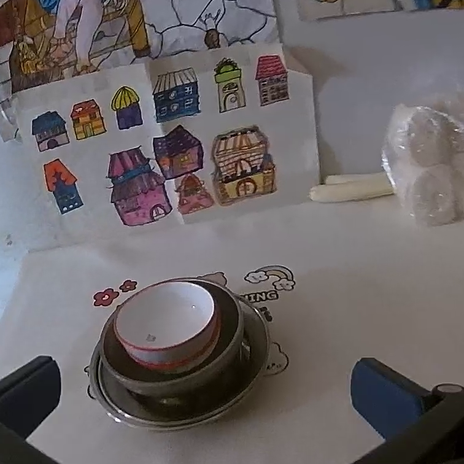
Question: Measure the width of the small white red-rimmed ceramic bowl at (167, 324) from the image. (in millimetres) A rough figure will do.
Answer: 90 millimeters.

